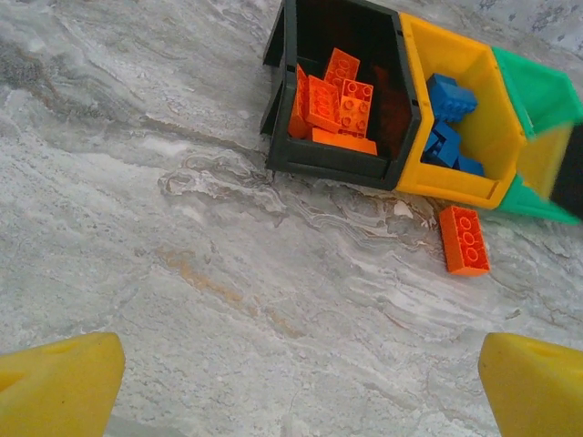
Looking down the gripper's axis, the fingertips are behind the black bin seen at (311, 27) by 0.340 meters.
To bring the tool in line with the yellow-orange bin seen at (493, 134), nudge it right.
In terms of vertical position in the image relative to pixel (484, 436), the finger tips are further up.
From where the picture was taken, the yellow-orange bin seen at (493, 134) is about 0.364 meters away.
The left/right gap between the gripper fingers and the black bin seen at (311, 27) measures 0.010 meters right.
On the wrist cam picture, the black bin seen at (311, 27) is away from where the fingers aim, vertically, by 0.092 meters up.
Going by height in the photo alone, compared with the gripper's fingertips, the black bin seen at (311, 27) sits higher.
